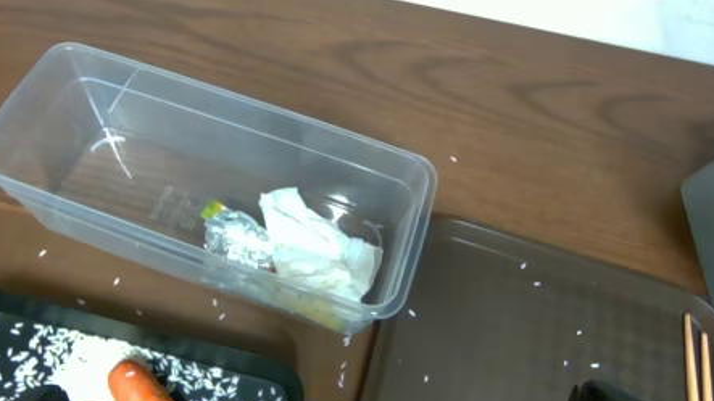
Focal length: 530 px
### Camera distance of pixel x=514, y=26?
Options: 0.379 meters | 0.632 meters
0.632 meters

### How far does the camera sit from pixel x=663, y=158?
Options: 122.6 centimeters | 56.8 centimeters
56.8 centimeters

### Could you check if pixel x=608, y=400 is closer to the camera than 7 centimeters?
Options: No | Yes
No

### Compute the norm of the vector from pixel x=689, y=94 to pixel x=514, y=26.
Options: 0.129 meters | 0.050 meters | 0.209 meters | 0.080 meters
0.209 meters

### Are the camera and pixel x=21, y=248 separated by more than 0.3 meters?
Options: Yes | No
Yes

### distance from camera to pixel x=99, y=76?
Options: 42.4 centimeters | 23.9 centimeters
42.4 centimeters

